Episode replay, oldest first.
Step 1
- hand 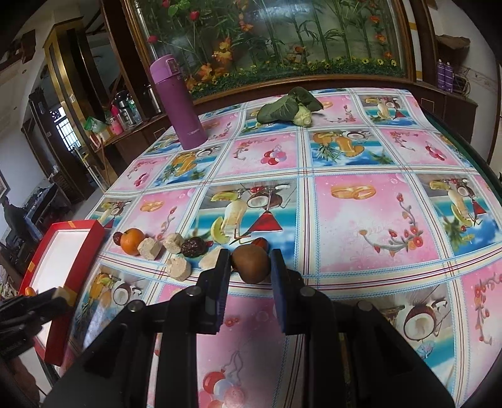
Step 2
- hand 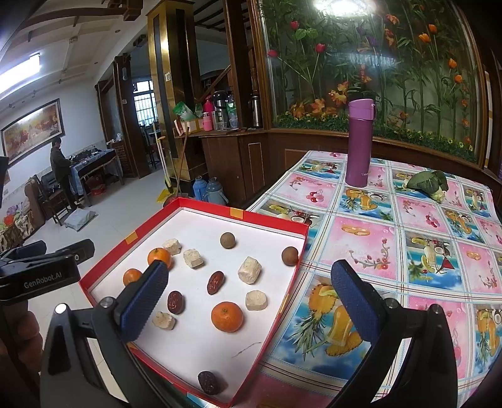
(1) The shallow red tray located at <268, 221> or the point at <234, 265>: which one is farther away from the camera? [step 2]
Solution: shallow red tray located at <268, 221>
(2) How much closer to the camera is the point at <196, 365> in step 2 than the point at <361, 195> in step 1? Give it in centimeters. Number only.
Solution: 4.7
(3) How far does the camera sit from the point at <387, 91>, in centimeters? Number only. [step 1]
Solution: 33.7
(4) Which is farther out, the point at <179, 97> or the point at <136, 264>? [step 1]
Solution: point at <179, 97>
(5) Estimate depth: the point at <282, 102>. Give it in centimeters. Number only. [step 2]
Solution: 136.0
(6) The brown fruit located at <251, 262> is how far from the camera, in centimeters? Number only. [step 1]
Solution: 11.2
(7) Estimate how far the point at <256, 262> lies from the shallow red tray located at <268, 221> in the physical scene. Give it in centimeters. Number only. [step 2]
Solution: 9.3
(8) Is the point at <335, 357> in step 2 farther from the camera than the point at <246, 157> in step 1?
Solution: no
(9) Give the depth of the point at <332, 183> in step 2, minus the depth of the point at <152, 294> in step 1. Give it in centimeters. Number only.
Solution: 30.4
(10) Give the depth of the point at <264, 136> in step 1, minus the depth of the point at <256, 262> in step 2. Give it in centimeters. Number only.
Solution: 12.5
